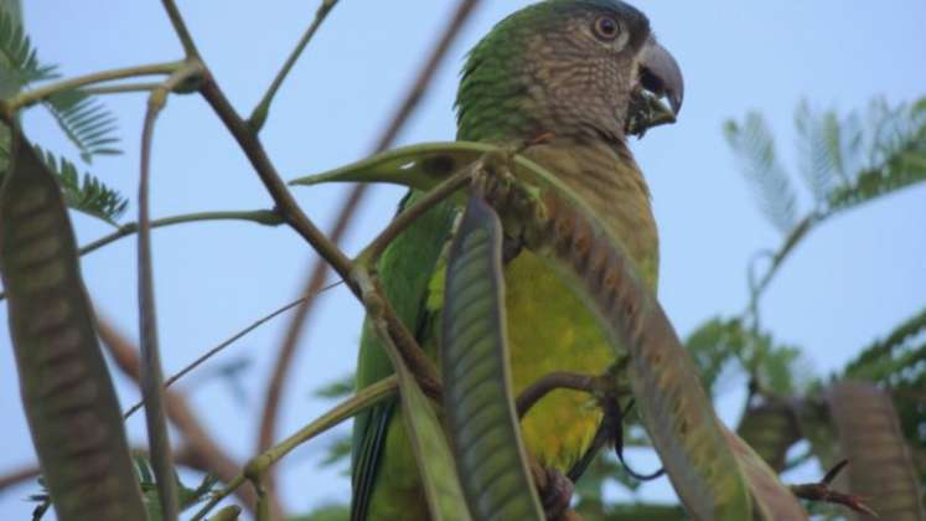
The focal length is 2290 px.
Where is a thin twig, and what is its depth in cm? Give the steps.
Location: (229, 342)
Edges: (123, 414), (341, 280)
Apparent size = √((341 - 123)² + (414 - 280)²) = 256 px
Actual size ≈ 6.7 cm
Distance = focal length · actual size / apparent size = 2290 · 6.7 / 256 = 59.9 cm
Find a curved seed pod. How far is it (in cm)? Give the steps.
Location: (616, 314)
Edges: (449, 143), (784, 519)
Apparent size = √((784 - 449)² + (519 - 143)²) = 504 px
Actual size ≈ 12.1 cm
Distance = focal length · actual size / apparent size = 2290 · 12.1 / 504 = 55.0 cm
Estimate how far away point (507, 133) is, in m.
0.885
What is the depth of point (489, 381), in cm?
54.2
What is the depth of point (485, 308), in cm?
54.5
